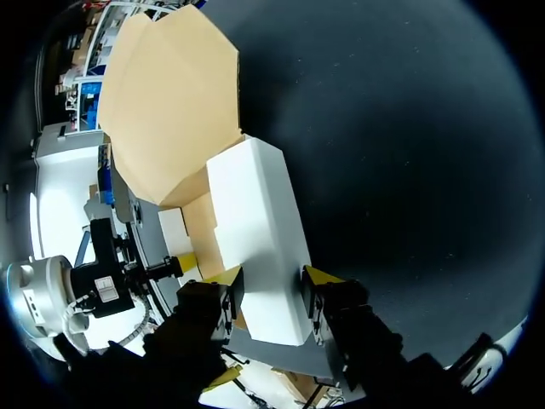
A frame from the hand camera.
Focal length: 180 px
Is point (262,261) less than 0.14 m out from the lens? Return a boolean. true
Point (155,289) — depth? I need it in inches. ~37.1 in
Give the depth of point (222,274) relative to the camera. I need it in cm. ~9.6 cm
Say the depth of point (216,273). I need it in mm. ~221 mm
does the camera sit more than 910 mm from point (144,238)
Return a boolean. false
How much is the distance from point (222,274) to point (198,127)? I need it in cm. ~10.1 cm
